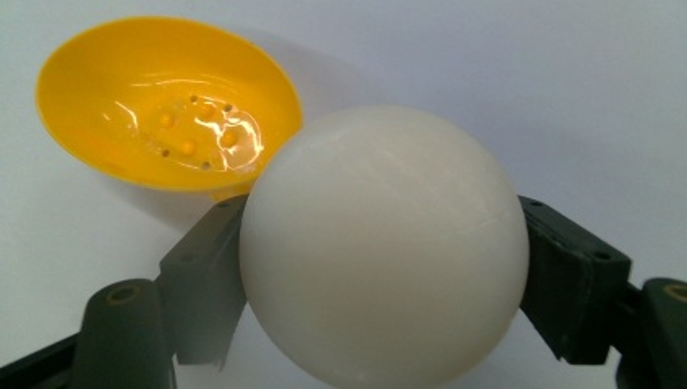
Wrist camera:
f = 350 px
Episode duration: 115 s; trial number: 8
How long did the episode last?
115 s
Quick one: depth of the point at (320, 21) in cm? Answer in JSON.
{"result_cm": 22.0}
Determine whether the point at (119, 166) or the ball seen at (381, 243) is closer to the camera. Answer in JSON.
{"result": "ball seen at (381, 243)"}
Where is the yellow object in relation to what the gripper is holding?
The yellow bowl-like object is next to the white ball, to its upper left.
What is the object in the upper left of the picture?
A yellow bowl-like object with small holes
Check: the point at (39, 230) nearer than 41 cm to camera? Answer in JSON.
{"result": true}
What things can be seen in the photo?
A white ball, a yellow bowl-like object with small holes, and dark gripper fingers over a pale surface.
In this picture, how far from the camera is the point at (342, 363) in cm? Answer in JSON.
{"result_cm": 6.7}
